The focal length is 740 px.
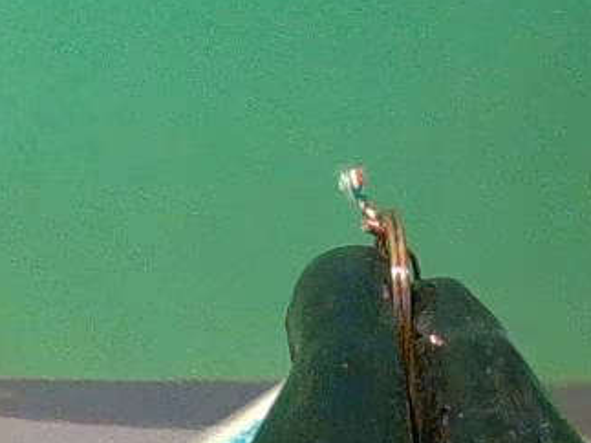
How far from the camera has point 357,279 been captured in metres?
0.086

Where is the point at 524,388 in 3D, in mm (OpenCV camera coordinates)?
(21, 15, 66)

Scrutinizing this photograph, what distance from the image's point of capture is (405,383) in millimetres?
71

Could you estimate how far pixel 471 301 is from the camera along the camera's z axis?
0.083m

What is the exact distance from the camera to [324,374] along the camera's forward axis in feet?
0.222

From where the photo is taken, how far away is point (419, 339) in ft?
0.249

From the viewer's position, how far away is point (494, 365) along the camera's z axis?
0.068 m

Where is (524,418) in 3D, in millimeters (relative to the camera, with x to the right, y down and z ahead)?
(20, 17, 63)

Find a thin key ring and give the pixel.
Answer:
(388,226)

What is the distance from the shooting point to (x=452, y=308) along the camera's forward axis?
8.0 cm

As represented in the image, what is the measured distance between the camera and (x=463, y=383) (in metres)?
0.067
